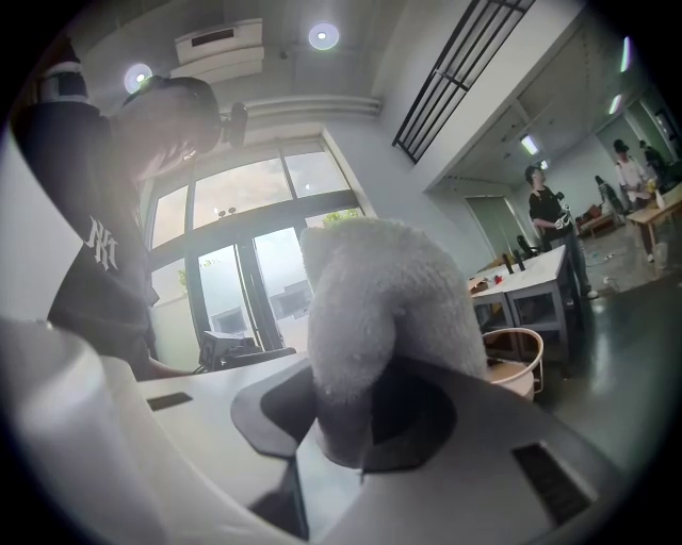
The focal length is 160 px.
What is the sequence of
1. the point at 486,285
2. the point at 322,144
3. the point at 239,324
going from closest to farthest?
the point at 486,285 < the point at 239,324 < the point at 322,144

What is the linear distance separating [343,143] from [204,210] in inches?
101.46

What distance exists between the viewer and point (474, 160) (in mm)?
2194

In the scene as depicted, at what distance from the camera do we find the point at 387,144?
8.859ft

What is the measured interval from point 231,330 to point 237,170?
255.2 centimetres

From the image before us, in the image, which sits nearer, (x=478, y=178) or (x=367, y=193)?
(x=367, y=193)

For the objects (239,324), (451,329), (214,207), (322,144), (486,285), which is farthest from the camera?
(322,144)

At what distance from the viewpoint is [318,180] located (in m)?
2.436

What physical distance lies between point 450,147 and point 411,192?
91.2 centimetres

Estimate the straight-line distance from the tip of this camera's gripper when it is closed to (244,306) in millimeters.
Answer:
2013

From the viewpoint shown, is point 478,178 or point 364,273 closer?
point 364,273

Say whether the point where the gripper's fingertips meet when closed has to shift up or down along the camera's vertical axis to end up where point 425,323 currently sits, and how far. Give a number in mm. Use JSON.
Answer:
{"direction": "up", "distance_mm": 29}

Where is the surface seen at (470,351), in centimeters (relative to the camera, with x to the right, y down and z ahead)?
(6.3, 3.9, 6.2)

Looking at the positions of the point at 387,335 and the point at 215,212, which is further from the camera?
the point at 215,212

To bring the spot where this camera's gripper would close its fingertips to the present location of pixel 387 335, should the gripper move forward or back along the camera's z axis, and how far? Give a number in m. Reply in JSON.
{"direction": "back", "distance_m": 0.036}

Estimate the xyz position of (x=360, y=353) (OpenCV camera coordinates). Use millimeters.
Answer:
(8, 37, 68)

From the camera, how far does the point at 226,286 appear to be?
1725 millimetres

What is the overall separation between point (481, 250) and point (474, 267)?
0.503m

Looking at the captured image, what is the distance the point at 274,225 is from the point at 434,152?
2.614 meters

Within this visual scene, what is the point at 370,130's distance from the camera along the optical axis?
9.030 ft

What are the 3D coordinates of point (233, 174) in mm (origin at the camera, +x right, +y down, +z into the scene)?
(-1840, -1663, 2179)

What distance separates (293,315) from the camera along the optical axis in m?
1.823

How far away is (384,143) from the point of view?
268.8cm

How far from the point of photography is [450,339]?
65 millimetres

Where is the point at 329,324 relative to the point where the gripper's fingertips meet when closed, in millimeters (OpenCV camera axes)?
(1, -28, -33)

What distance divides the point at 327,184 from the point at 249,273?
1.811 metres

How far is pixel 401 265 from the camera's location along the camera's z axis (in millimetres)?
72
